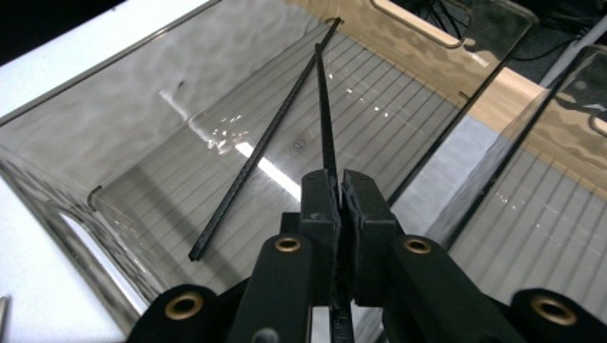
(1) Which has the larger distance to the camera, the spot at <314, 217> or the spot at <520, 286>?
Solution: Depth comparison of the spot at <314, 217> and the spot at <520, 286>: the farther is the spot at <520, 286>.
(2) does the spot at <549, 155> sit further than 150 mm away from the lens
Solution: yes
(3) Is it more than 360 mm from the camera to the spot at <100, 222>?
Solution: no
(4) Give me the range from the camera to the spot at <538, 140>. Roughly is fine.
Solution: The camera is separated from the spot at <538, 140> by 228 mm.
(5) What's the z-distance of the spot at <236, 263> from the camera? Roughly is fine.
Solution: In camera coordinates, the spot at <236, 263> has a depth of 190 mm.
